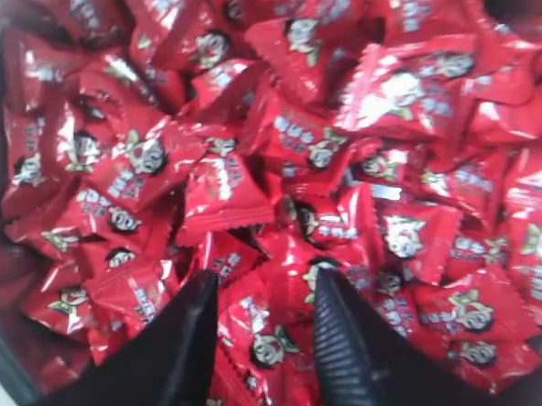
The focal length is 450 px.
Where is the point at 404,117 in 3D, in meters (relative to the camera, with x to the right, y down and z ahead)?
(0.043, -0.027, 0.144)

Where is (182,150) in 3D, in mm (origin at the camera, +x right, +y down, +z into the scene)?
(-30, -17, 150)

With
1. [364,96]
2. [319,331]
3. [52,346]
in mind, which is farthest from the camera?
[52,346]

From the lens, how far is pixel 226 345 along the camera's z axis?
0.531 ft

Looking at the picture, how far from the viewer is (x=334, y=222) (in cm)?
16.2

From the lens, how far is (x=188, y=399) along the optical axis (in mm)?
84

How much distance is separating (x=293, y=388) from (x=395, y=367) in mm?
92

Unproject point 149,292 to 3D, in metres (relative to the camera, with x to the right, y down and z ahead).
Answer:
(-0.043, 0.032, 0.165)

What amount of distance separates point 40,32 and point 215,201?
0.087m

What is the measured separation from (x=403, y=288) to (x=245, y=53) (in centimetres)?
10.2

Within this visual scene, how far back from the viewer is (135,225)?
166 millimetres

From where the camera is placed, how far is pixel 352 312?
9.3 cm

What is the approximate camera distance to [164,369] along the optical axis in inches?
2.87

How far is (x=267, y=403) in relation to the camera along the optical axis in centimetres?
16.1

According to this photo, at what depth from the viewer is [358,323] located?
89 millimetres

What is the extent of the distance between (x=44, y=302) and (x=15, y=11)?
0.101 m

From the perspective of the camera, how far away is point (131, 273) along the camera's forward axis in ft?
0.542

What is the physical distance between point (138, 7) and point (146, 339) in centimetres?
11.8

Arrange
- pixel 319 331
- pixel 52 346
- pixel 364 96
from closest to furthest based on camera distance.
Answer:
pixel 319 331 → pixel 364 96 → pixel 52 346

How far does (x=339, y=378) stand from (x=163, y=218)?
0.323ft

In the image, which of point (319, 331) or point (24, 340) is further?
point (24, 340)

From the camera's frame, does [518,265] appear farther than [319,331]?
Yes

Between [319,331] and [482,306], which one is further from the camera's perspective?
[482,306]
